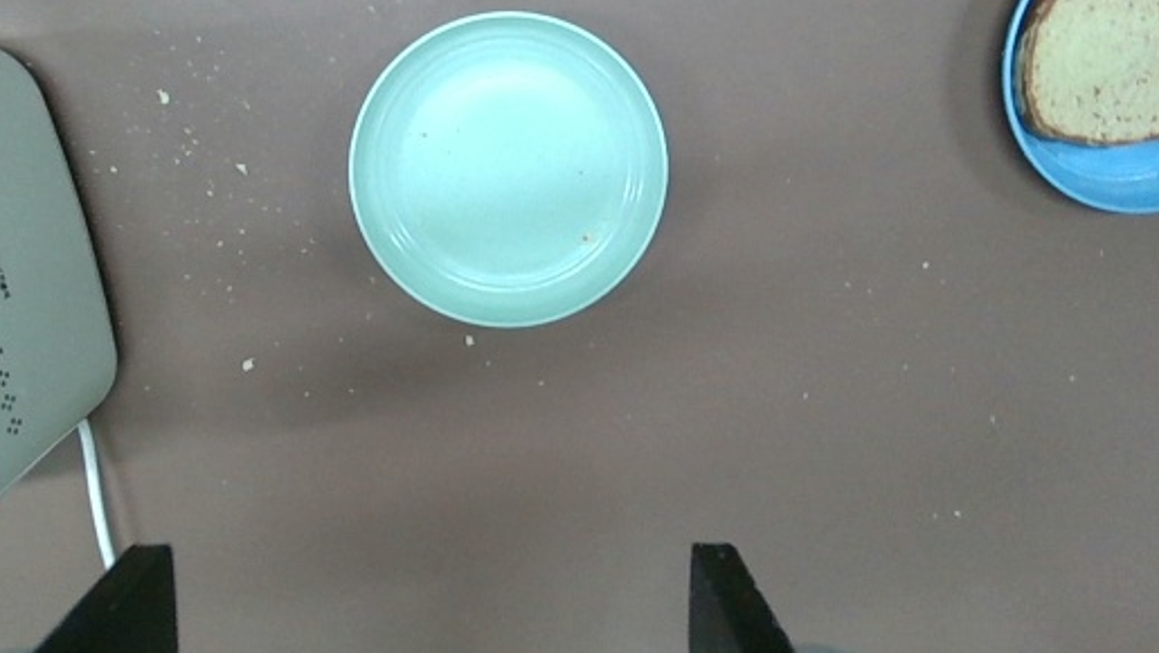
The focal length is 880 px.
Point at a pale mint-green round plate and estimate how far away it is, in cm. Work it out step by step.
Position in the image: (507, 154)
Opposite edges: (349, 168), (667, 168)
Span in the image = 667 - 349 = 318 px
True span: about 19.9 cm
Distance = focal length * true span / span in the image = 880 * 19.9 / 318 = 55.1 cm
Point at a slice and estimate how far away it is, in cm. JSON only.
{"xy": [1110, 48], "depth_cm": 53.5}
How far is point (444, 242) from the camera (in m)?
0.571
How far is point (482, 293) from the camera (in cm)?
57.4
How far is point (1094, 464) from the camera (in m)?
0.620
